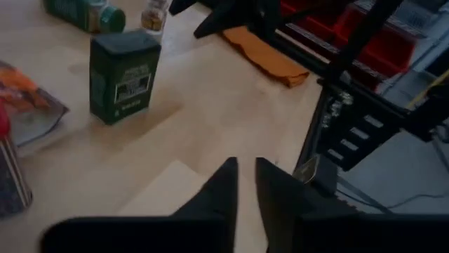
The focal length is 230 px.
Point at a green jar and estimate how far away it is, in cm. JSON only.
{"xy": [99, 17], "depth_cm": 30.7}
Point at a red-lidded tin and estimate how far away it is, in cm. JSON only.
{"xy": [15, 190], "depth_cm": 13.5}
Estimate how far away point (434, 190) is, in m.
2.102
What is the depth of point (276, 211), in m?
0.075
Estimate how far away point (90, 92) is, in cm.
21.2
